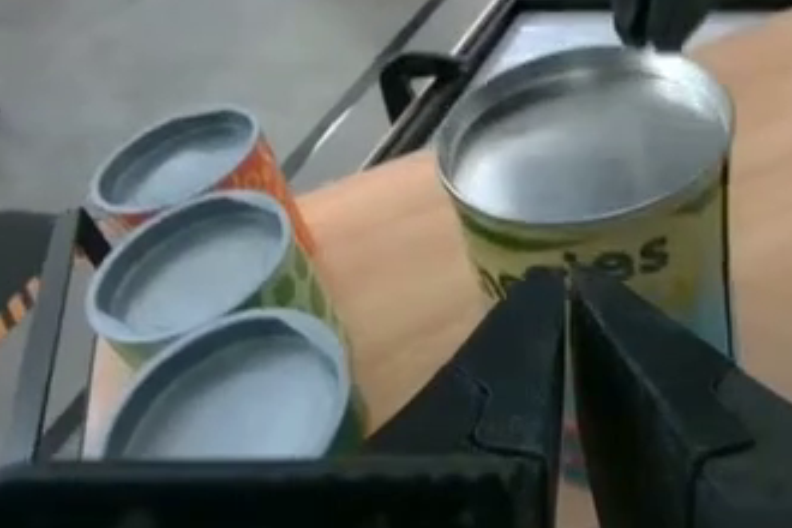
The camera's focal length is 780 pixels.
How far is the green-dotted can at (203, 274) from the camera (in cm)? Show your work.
True span: about 6.6 cm
Opposite edges: (89, 294), (306, 256)
Span in pixels = sqrt((306 - 89)^2 + (294 - 256)^2) = 220 px
Distance = focal length * true span / span in pixels = 780 * 6.6 / 220 = 23.4 cm
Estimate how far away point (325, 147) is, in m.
2.279
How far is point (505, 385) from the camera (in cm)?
7.0
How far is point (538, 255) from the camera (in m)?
0.157
